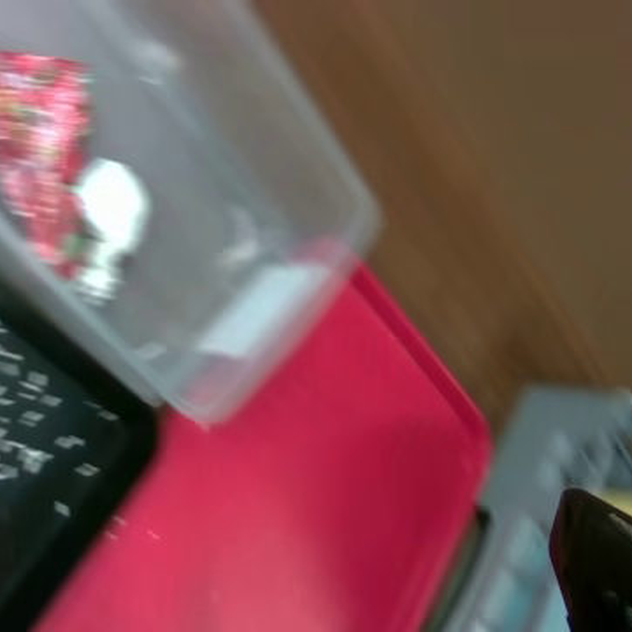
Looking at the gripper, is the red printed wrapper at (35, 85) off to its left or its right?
Left.
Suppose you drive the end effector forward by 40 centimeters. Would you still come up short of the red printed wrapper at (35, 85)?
No.
